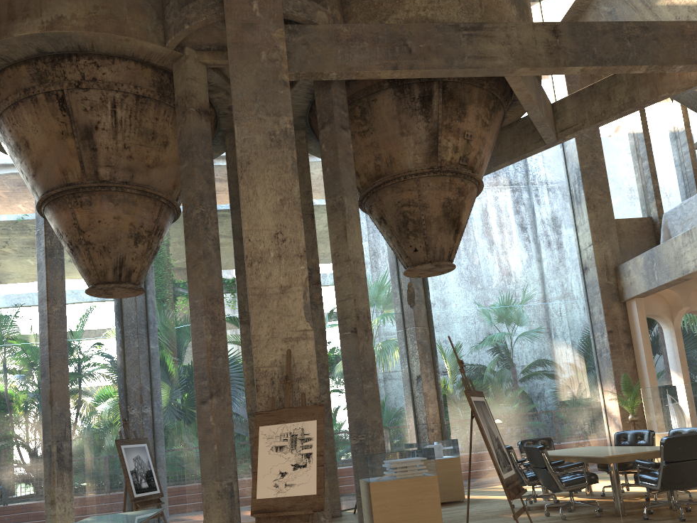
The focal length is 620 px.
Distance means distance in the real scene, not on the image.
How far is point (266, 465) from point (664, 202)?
5937cm

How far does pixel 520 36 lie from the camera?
28.3 ft

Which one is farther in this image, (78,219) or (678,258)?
(678,258)

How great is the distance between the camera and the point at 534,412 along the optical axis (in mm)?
46365

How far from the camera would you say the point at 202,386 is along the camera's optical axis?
7446mm

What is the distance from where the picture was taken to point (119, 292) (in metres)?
9.19

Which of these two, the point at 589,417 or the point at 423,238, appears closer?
the point at 423,238

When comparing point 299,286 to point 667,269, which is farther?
point 667,269

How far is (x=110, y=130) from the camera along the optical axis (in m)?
8.55

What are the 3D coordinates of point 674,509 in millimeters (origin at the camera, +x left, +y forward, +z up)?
(-3541, 6458, -2676)

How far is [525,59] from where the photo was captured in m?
8.54

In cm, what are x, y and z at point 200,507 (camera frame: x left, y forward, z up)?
(888, 3568, -1461)

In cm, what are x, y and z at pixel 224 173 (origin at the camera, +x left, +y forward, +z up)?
(924, 4781, 647)

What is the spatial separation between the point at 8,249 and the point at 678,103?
43.7 m

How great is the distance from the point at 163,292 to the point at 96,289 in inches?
1415

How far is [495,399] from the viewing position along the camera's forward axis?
154ft

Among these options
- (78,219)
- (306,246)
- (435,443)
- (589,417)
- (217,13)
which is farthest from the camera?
(589,417)

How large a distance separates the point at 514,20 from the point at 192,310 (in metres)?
5.96

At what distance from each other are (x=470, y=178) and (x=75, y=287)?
19.0 m

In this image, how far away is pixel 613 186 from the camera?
56.2m

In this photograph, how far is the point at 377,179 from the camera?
9.56 metres

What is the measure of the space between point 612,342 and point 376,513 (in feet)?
25.7

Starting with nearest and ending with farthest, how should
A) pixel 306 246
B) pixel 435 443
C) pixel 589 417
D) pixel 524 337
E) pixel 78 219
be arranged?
pixel 78 219, pixel 306 246, pixel 435 443, pixel 589 417, pixel 524 337
